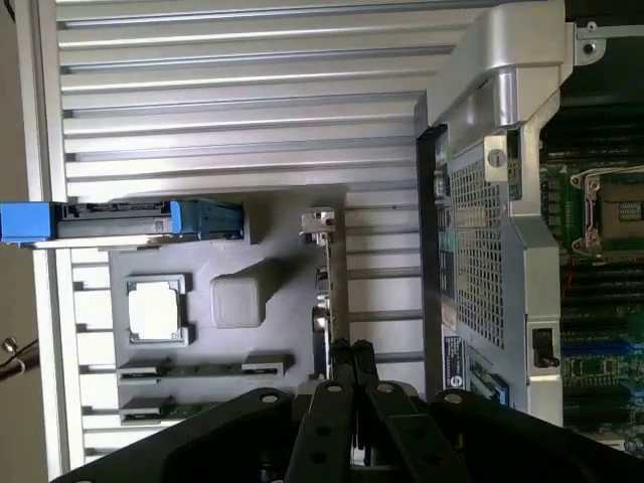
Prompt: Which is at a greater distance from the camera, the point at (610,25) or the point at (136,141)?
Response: the point at (136,141)

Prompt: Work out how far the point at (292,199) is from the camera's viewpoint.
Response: 14.0 inches

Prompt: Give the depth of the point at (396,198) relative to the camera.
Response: 14.1 inches

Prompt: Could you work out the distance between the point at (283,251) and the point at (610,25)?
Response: 10.4 inches

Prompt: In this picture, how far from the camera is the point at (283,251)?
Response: 14.0 inches

